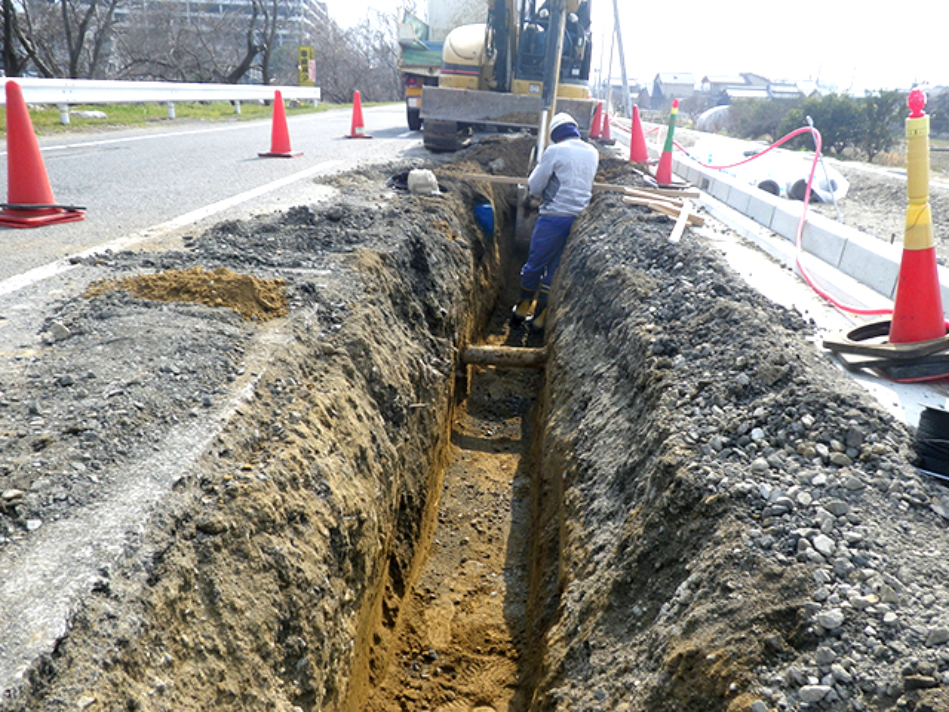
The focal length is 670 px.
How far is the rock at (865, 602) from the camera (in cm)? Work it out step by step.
Edge pixels: (850, 602), (878, 599)
True size ≈ 8.5 cm
Size in pixels = √((878 - 850)² + (602 - 599)²) = 28 px
Distance = focal length × true size / size in pixels = 670 × 8.5 / 28 = 203.4 cm
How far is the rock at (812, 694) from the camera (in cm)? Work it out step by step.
Edge pixels: (798, 690), (830, 690)
True size ≈ 8.6 cm
Size in pixels = 830 - 798 = 32 px
Distance = focal length × true size / size in pixels = 670 × 8.6 / 32 = 180.1 cm
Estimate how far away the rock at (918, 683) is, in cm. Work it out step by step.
Edge pixels: (903, 683), (936, 679)
True size ≈ 8.7 cm
Size in pixels = √((936 - 903)² + (683 - 679)²) = 33 px
Distance = focal length × true size / size in pixels = 670 × 8.7 / 33 = 176.6 cm
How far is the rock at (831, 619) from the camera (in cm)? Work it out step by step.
Edge pixels: (815, 618), (844, 618)
True size ≈ 8.5 cm
Size in pixels = 844 - 815 = 29 px
Distance = focal length × true size / size in pixels = 670 × 8.5 / 29 = 196.4 cm
